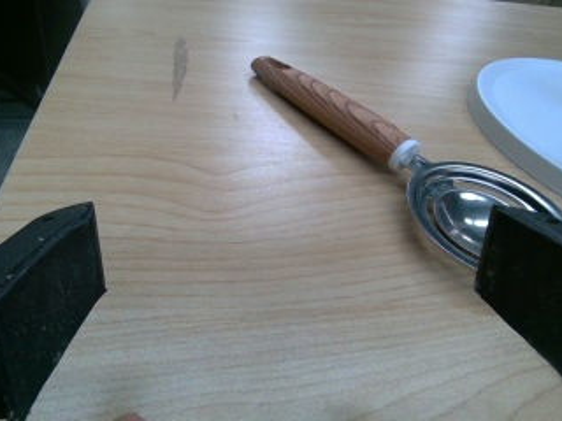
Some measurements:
farther of the surface at <320, 93> and the surface at <32, 237>: The surface at <320, 93>
the surface at <429, 153>/the surface at <520, 192> farther from lens: The surface at <429, 153>
the wood-handled scoop at <367, 146> camera range: 20 centimetres
